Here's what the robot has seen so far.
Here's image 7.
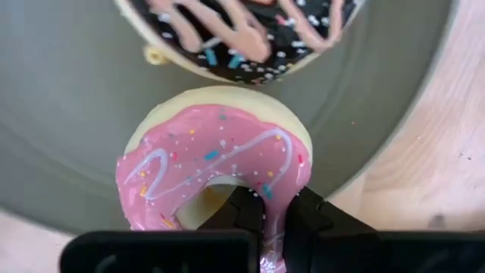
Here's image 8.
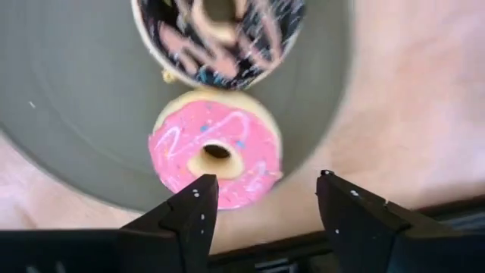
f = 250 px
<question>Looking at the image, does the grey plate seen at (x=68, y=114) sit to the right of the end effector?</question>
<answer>Nope</answer>
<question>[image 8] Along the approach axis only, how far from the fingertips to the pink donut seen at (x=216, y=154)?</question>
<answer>3.9 centimeters</answer>
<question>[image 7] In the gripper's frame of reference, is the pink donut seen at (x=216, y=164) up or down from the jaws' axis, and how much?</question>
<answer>2.0 centimeters up</answer>
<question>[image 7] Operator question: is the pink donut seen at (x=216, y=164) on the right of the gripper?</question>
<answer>Nope</answer>
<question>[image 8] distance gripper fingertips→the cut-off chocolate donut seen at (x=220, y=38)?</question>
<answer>6.7 centimeters</answer>
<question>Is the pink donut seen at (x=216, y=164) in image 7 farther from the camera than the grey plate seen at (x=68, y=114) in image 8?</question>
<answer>Nope</answer>
